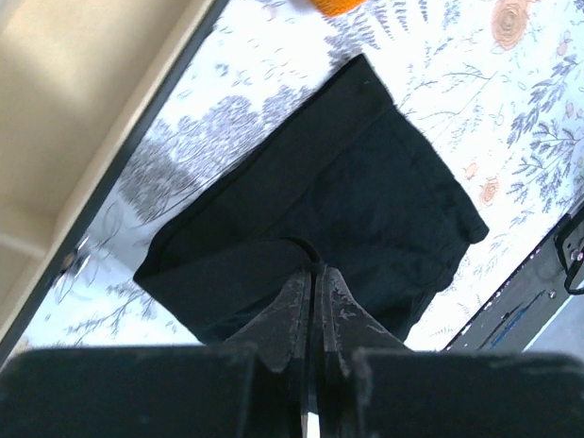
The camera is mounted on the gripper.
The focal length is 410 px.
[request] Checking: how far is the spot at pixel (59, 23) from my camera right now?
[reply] 18.8 cm.
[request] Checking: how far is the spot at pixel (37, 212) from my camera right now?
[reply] 20.4 cm.
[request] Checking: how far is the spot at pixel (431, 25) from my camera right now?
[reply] 27.5 cm.
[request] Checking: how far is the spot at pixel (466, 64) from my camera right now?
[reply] 29.8 cm.
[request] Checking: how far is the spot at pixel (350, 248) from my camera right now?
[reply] 30.1 cm.
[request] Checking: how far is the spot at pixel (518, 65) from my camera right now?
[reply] 32.2 cm.
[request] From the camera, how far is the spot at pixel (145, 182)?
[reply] 23.0 cm.
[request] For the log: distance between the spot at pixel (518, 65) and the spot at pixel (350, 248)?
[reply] 20.9 cm.
